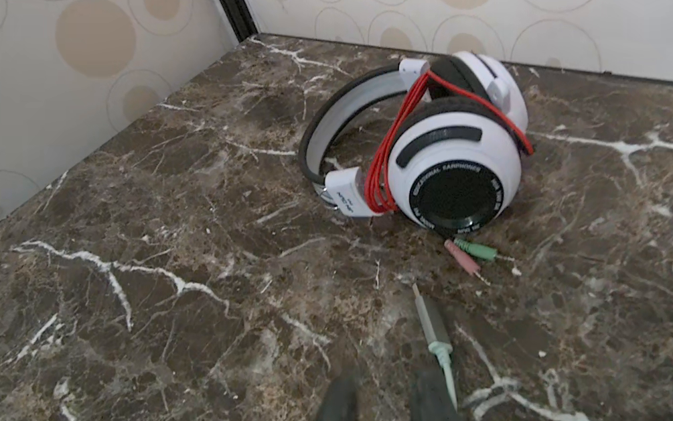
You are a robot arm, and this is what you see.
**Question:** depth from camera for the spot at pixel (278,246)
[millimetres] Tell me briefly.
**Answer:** About 413 mm from the camera.

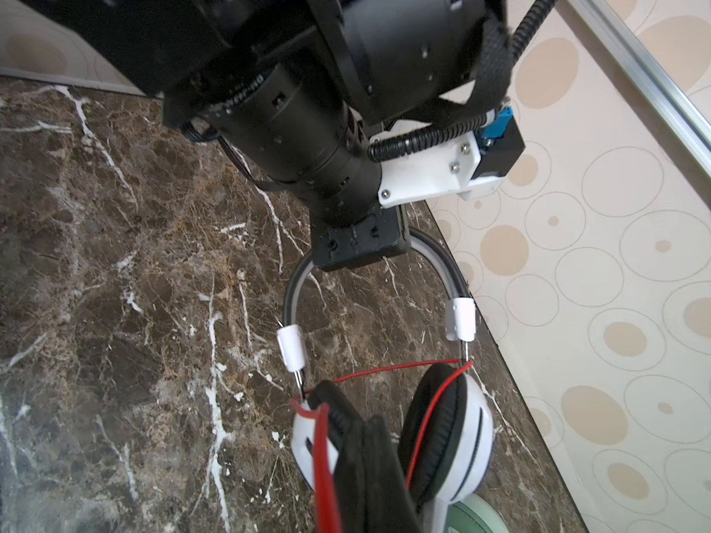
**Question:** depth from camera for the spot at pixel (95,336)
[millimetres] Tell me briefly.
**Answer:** About 324 mm from the camera.

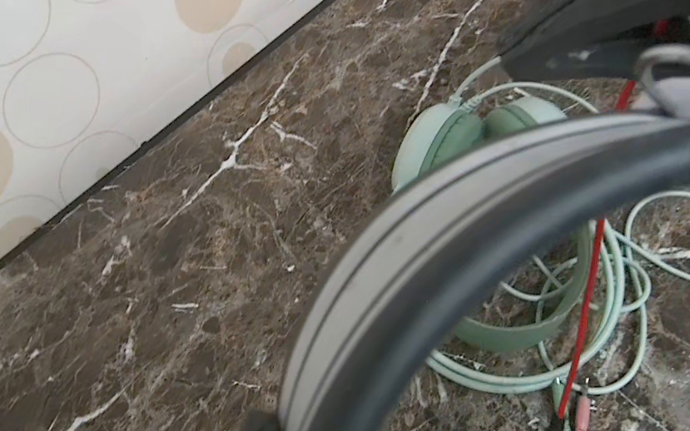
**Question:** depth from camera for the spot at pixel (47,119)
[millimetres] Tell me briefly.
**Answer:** About 571 mm from the camera.

